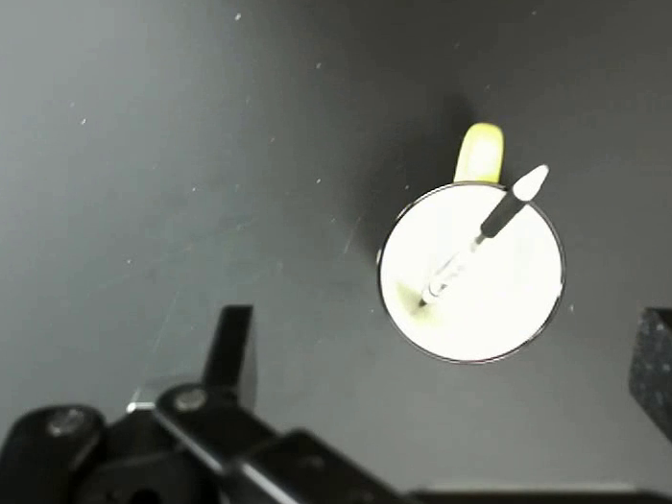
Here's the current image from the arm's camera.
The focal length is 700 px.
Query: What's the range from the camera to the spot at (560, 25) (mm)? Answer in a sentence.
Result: I'd estimate 432 mm.
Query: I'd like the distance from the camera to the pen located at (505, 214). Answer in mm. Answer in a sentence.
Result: It's 359 mm away.
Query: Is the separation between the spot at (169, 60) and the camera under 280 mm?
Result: no
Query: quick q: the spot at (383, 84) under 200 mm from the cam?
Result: no
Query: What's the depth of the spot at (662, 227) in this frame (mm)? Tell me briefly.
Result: Close to 442 mm.
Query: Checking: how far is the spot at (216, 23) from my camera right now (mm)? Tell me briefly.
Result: 444 mm from the camera.
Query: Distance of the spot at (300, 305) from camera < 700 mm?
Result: yes
